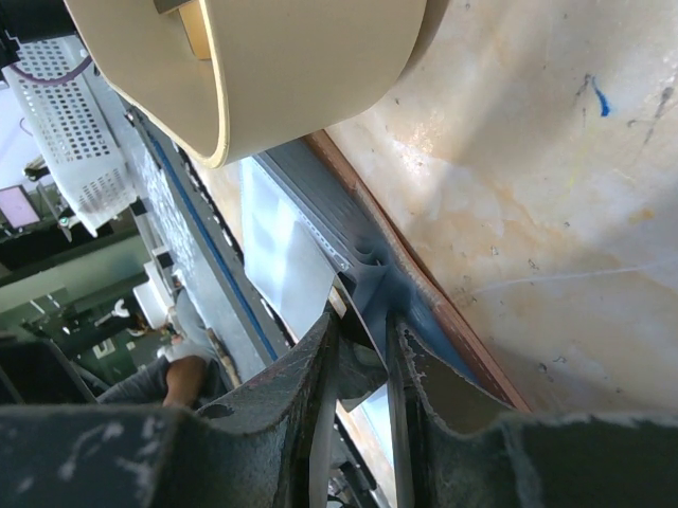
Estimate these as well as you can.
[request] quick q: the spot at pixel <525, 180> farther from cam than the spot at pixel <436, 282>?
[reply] no
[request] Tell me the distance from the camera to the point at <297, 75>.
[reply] The camera is 7.8 cm from the point at <297, 75>.
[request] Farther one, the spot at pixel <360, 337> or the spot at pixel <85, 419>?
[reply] The spot at pixel <360, 337> is further.
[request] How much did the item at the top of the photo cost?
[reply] I can't tell its price from the photo.
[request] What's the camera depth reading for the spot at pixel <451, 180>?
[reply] The spot at pixel <451, 180> sits about 10.0 cm away.
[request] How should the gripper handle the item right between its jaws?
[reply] Grip it gently near its edge, because it looks thin and could bend or crease.
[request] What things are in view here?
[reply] A cream container, clear plastic sheets or sleeves, dark gripper jaws, a stained tabletop, a white basket with holes, and part of a person in the background.
